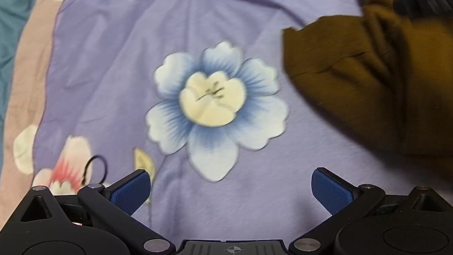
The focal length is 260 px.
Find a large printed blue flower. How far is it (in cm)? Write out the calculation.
Position in the image: (219, 106)
Edge pixels: (188, 152), (243, 61)
Span in the image = sqrt((243 - 188)^2 + (152 - 61)^2) = 106 px
Physical span: about 10.6 cm
Distance from the camera = focal length * physical span / span in the image = 260 * 10.6 / 106 = 26.0 cm
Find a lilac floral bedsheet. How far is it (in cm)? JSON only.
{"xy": [152, 67], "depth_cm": 28.3}
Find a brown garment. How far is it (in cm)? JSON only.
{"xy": [413, 90], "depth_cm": 17.1}
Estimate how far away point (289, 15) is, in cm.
27.3
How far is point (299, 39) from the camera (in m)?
0.250
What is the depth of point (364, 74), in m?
0.203
